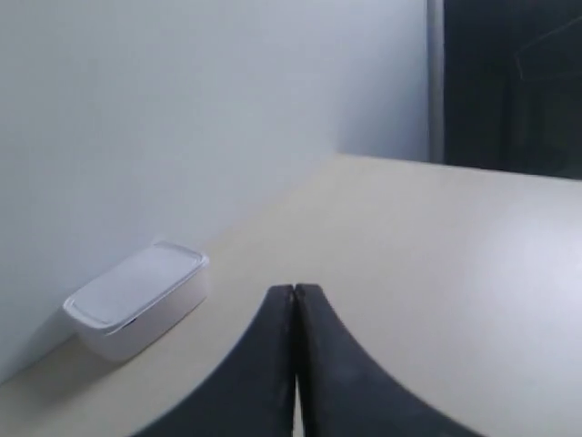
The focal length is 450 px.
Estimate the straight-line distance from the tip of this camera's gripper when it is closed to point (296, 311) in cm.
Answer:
2.1

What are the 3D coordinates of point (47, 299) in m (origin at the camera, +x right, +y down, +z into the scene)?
(-0.335, 0.141, 0.626)

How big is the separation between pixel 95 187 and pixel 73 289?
15.1 cm

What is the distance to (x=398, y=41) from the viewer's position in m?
1.247

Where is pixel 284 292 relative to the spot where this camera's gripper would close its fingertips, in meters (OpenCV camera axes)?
(-0.003, -0.009, -0.010)

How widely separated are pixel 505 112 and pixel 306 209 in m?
1.040

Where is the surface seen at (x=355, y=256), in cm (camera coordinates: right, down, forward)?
(10.6, 9.4, 72.5)

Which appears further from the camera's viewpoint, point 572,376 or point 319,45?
point 319,45

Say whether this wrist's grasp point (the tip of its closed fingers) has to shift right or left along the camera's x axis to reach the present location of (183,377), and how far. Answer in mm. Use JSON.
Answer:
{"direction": "left", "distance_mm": 132}

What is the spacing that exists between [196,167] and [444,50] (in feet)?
3.258

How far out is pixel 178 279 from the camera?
0.639m

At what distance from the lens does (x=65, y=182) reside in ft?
2.002

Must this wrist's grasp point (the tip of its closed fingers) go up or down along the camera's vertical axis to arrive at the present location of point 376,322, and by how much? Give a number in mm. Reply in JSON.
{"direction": "down", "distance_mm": 129}

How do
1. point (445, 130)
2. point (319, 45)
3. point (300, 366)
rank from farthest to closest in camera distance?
1. point (445, 130)
2. point (319, 45)
3. point (300, 366)

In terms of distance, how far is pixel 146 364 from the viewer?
58.5cm

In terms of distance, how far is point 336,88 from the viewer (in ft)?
3.481

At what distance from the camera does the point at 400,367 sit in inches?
20.12

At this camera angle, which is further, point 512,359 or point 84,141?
point 84,141

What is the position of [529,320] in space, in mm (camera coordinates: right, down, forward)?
(288, 146, 542)

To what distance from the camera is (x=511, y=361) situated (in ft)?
1.617

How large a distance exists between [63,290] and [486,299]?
1.896ft

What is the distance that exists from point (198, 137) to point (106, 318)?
0.329 m

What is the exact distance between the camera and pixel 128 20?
0.631m

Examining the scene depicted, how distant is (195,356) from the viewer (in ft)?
1.910

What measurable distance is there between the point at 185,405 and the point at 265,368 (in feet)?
0.051

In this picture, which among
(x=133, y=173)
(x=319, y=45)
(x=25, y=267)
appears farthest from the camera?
(x=319, y=45)
